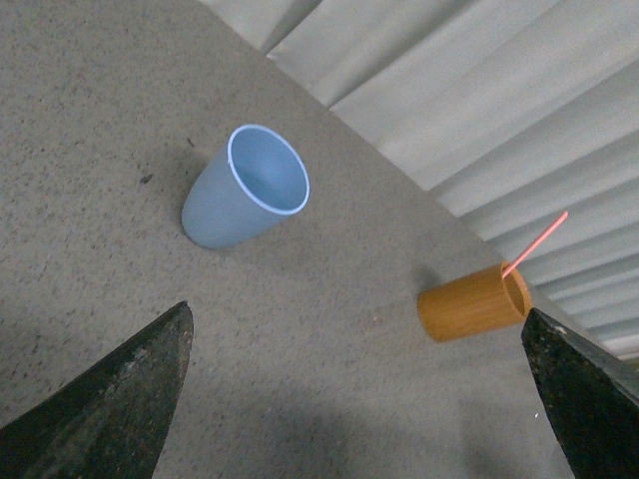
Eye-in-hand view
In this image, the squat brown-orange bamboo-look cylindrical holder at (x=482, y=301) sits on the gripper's right.
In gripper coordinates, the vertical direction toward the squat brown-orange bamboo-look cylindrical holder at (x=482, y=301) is down.
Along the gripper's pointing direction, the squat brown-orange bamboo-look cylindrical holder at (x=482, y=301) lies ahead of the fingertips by 31.9 cm.
